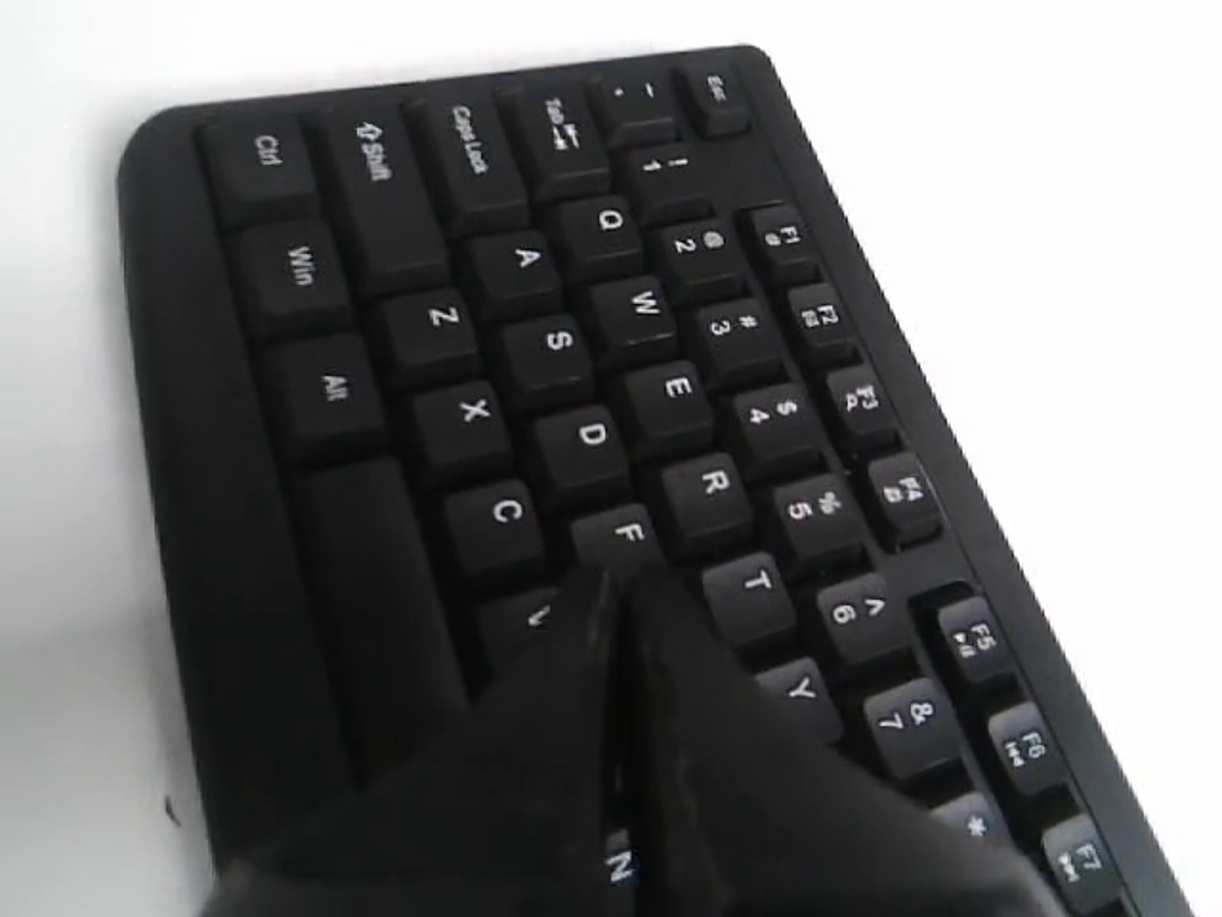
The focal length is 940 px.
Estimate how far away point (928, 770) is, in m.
0.158
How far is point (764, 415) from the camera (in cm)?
17.8
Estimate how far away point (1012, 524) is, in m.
0.213
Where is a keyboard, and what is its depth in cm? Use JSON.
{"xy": [478, 335], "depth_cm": 17.3}
